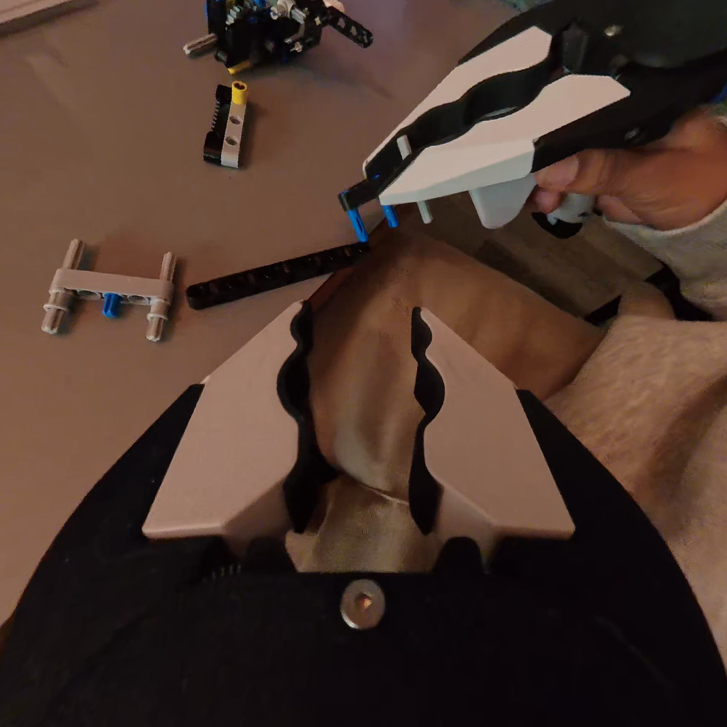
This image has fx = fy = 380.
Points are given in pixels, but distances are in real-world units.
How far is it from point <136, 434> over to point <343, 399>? Around 7.7cm.
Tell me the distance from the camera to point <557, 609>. Around 5.1cm.
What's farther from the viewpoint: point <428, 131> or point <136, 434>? Point <428, 131>.
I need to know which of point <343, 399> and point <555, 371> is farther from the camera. Point <555, 371>.
